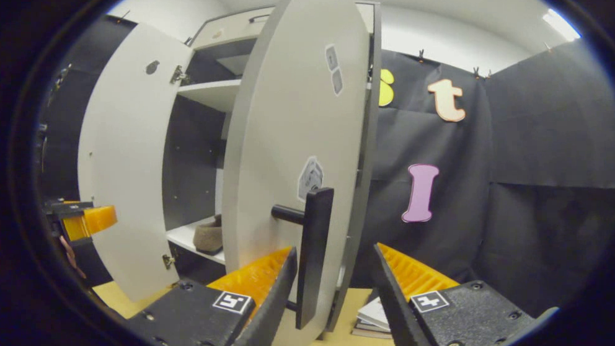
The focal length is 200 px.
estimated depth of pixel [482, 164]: 610 millimetres
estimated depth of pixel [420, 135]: 707 millimetres
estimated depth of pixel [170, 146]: 453 millimetres
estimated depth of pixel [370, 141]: 281 millimetres
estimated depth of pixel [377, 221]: 787 millimetres
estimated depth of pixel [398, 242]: 759 millimetres
